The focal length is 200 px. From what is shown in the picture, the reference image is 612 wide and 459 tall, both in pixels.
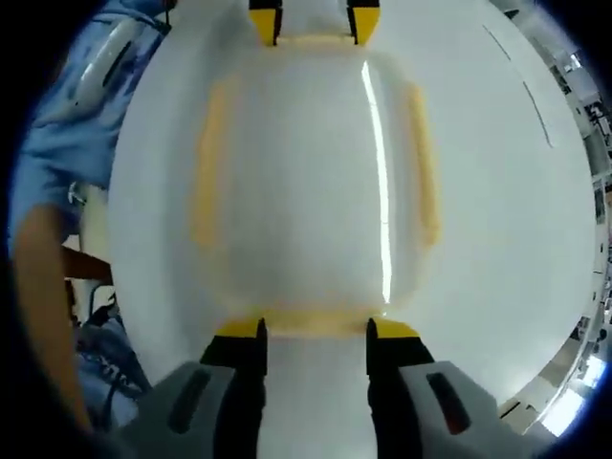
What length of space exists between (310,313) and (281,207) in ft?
0.22

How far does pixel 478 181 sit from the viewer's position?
118 mm

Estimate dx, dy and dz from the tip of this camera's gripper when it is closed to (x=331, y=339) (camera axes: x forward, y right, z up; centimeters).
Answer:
(-0.8, -0.3, -1.6)

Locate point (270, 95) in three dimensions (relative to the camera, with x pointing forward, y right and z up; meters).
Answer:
(0.115, -0.034, 0.097)

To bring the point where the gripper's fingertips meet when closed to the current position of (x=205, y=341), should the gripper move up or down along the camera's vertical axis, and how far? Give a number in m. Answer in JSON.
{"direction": "down", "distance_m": 0.028}

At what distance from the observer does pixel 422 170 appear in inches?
4.63

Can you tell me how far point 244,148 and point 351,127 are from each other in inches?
2.77

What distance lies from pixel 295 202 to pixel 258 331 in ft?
0.24

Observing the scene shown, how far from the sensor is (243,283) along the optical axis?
0.12 meters

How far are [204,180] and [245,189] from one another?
0.106 ft

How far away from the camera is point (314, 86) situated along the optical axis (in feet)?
0.38

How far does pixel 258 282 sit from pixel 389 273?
0.08 m

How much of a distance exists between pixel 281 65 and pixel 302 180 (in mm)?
101

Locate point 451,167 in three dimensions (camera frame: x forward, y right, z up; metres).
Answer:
(0.118, 0.097, 0.047)

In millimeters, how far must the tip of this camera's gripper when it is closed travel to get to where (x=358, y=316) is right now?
16

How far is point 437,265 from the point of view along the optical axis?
11.9cm

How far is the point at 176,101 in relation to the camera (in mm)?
114

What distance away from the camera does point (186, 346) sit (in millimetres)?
119

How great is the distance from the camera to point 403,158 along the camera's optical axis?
117 millimetres

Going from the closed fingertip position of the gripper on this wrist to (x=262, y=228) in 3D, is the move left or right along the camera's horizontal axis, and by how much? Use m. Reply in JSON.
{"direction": "left", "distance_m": 0.045}

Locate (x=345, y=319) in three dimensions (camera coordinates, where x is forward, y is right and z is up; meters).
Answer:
(0.119, 0.017, -0.056)

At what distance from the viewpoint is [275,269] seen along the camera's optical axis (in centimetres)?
11.8
